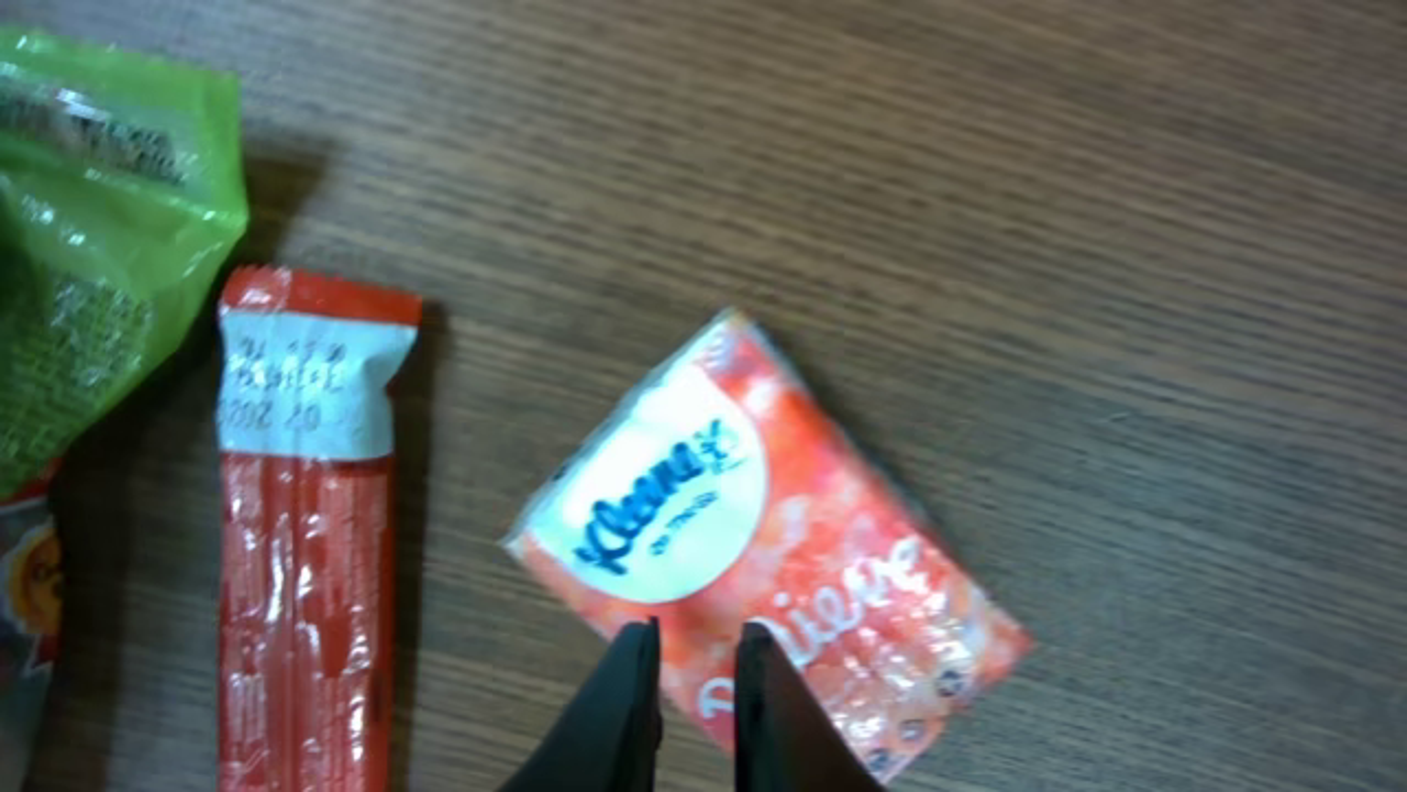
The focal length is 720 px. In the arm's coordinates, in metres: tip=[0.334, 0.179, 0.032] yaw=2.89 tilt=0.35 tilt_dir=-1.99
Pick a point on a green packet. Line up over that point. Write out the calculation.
Green packet: at (124, 207)
Going straight down, the gripper lands at: (689, 610)
Gap right in the image ~ -0.095 m
Gap up in the image ~ 0.063 m
Image right, in the arm's axes = (cos(yaw), sin(yaw)) = (cos(2.89), sin(2.89)) = (-0.969, 0.249)
Image up, in the arm's axes = (-sin(yaw), cos(yaw)) = (-0.249, -0.969)
Move = gap right * image right + gap up * image up = -0.095 * (-0.969, 0.249) + 0.063 * (-0.249, -0.969) = (0.076, -0.085) m
New position = tip + move = (0.334, 0.179) + (0.076, -0.085) = (0.410, 0.094) m
Length of the move = sqrt(0.076**2 + (-0.085)**2) = 0.114 m
Lined up before moving (within 0.02 m)? 0.114 >= 0.02, so no
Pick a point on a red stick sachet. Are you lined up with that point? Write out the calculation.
Red stick sachet: at (315, 328)
Going straight down, the gripper lands at: (689, 610)
Gap right in the image ~ -0.063 m
Gap up in the image ~ 0.044 m
Image right, in the arm's axes = (cos(yaw), sin(yaw)) = (cos(2.89), sin(2.89)) = (-0.969, 0.249)
Image up, in the arm's axes = (-sin(yaw), cos(yaw)) = (-0.249, -0.969)
Move = gap right * image right + gap up * image up = -0.063 * (-0.969, 0.249) + 0.044 * (-0.249, -0.969) = (0.050, -0.058) m
New position = tip + move = (0.334, 0.179) + (0.050, -0.058) = (0.384, 0.121) m
Length of the move = sqrt(0.050**2 + (-0.058)**2) = 0.077 m
Lined up (within 0.02 m)? 0.077 >= 0.02, so no
